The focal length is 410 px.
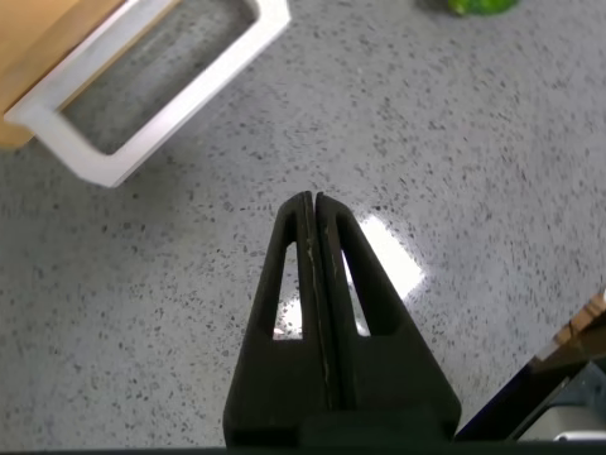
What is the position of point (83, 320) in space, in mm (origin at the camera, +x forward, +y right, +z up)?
(251, -140, -59)

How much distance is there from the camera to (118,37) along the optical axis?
0.662 ft

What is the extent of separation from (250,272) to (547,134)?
23.3cm

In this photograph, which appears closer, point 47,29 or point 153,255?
point 47,29

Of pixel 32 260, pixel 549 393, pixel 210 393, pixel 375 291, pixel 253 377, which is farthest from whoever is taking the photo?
pixel 549 393

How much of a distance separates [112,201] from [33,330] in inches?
3.78

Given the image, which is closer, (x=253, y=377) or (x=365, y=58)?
(x=253, y=377)

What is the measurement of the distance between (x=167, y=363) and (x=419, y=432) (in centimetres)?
23.7

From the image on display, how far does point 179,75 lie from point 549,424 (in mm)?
421

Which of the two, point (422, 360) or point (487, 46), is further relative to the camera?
point (487, 46)

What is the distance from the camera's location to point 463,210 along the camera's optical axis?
29.4 cm

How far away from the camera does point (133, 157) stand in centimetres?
20.9

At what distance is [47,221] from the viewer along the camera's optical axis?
0.792 ft

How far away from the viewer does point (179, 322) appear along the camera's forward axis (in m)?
0.264

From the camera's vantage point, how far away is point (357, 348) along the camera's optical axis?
78mm

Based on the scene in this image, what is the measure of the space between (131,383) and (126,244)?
3.64 inches

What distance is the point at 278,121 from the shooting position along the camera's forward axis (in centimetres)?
26.3

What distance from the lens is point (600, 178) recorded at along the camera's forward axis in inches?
12.33

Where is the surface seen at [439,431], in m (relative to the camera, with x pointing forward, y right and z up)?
(0.062, 0.020, -0.031)

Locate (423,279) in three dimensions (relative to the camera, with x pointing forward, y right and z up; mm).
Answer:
(294, 85, -37)

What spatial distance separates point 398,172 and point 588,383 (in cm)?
28.3

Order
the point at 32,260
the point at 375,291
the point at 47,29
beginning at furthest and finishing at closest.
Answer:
the point at 32,260 > the point at 47,29 > the point at 375,291

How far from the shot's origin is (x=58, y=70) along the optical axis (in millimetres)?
185
